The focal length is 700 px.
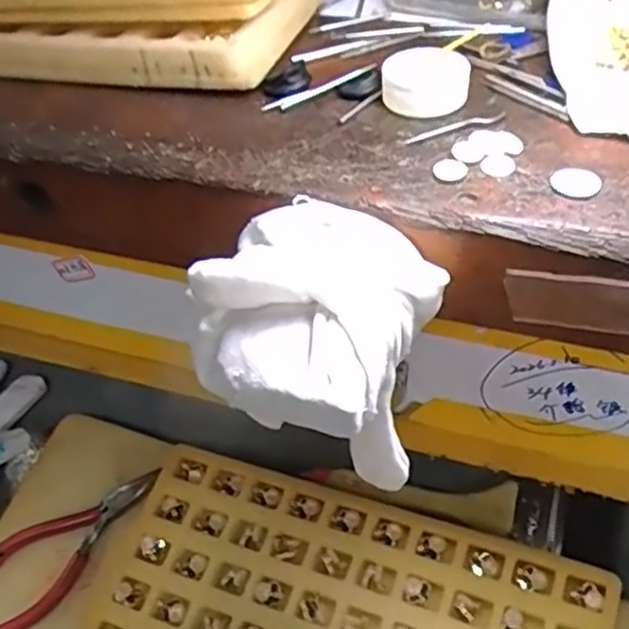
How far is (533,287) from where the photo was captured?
22.4 cm

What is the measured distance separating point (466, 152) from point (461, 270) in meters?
0.044

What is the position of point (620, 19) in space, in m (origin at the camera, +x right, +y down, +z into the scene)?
(0.128, -0.123, 0.300)

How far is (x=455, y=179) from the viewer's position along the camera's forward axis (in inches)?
9.19

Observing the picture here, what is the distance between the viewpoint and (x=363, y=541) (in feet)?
1.238

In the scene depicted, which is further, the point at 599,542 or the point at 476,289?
the point at 599,542

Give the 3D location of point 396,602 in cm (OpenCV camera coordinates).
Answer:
(4.3, 15.0, 35.7)

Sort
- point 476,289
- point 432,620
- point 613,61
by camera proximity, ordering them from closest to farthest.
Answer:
1. point 476,289
2. point 613,61
3. point 432,620

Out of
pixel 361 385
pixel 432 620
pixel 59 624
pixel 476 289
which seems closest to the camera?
pixel 361 385

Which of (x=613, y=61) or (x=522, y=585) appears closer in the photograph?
(x=613, y=61)

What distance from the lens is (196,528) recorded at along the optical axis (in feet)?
1.300

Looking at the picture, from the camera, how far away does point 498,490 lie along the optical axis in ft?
1.315

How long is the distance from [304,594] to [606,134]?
0.266 meters

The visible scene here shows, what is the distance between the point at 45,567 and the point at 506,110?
1.156 ft

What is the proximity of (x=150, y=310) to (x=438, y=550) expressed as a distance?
0.197 metres

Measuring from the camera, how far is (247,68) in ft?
0.935

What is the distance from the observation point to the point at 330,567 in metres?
0.373

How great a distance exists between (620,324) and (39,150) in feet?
0.694

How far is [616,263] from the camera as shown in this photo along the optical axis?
20.9 cm

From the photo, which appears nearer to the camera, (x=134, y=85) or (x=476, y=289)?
(x=476, y=289)

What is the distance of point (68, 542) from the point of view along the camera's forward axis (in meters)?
0.416

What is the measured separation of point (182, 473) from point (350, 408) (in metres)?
0.245

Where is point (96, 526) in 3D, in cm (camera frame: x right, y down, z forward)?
(-12.9, 12.7, 41.4)
